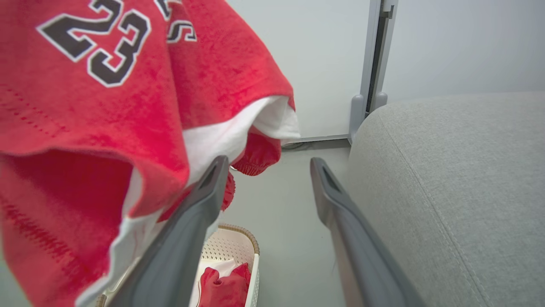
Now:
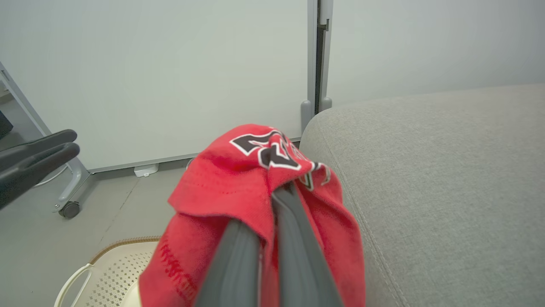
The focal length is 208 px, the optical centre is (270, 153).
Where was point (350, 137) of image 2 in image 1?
[424, 135]
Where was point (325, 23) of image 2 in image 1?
[389, 10]
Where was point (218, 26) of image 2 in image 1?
[273, 13]
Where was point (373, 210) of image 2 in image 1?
[461, 221]
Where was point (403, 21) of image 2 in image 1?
[480, 9]
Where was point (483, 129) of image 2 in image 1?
out of view
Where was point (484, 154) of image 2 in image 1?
out of view
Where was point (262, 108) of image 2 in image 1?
[310, 101]
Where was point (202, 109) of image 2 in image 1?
hidden
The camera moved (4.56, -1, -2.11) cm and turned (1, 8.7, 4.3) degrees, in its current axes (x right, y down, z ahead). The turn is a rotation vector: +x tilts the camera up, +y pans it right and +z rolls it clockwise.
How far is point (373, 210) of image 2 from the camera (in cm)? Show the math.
Same point in image 1: (461, 221)
Lens distortion: too large to triangulate
Estimated depth ≈ 26.2 cm
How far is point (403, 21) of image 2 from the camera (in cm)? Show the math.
Same point in image 1: (480, 9)
Lens distortion: too large to triangulate
Estimated depth ≈ 64.7 cm
